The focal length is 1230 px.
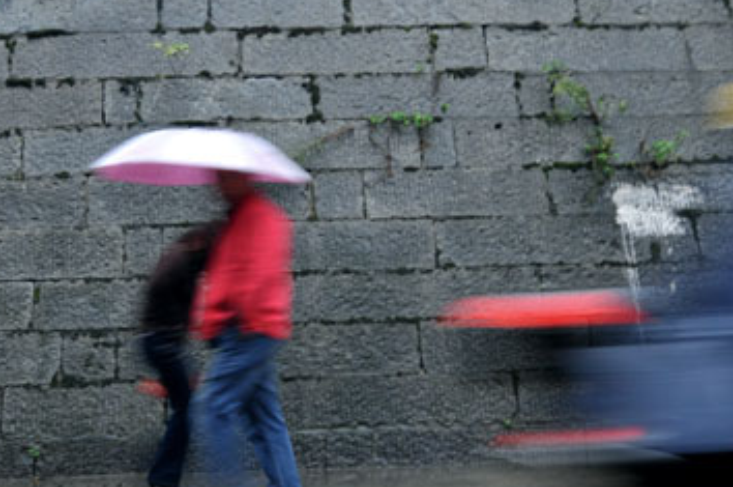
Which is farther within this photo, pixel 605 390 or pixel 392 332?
pixel 392 332

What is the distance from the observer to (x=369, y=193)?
7.83 meters

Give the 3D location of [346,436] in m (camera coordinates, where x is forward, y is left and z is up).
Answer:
(7.40, 0.12, -1.16)

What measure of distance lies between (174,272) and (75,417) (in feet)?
5.43

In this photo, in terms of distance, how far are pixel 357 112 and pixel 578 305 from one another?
14.7ft

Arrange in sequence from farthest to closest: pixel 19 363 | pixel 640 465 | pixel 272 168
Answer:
pixel 19 363 → pixel 272 168 → pixel 640 465

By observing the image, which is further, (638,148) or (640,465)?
(638,148)

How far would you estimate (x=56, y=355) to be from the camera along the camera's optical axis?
741 centimetres

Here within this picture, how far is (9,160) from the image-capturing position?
7758 millimetres

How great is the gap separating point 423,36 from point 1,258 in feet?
10.2

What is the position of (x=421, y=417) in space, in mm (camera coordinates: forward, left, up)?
(7474, -327, -1051)

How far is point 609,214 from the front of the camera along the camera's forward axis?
7975 millimetres

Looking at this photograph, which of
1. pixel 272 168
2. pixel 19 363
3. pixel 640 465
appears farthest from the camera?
pixel 19 363

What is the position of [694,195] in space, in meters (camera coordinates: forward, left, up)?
(8.12, -2.12, 0.31)

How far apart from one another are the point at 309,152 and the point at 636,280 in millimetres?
2215

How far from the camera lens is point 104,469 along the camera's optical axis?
23.8ft

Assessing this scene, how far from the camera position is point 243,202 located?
576 cm

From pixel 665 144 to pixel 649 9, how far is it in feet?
3.36

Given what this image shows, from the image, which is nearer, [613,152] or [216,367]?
[216,367]

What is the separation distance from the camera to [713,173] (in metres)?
8.17

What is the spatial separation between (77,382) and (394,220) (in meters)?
2.20

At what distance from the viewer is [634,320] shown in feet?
12.3

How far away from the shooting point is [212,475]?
575 centimetres
